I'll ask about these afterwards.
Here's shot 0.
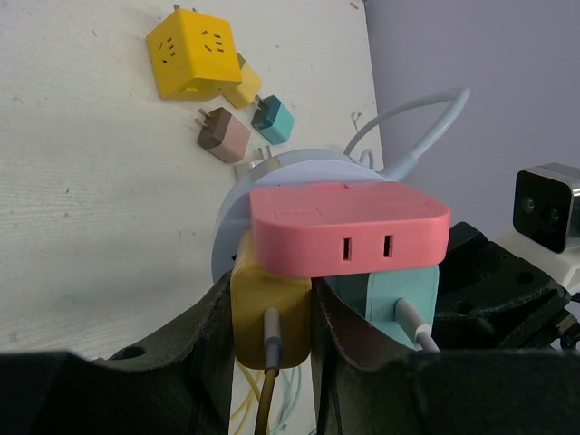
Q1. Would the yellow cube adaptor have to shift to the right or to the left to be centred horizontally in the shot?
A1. Right.

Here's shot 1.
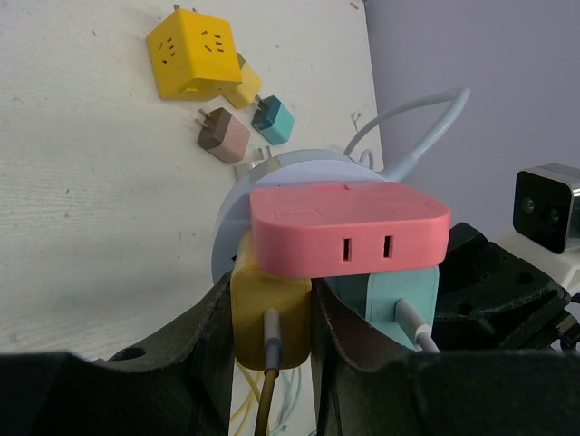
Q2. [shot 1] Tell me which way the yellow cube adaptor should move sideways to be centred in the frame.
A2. Right.

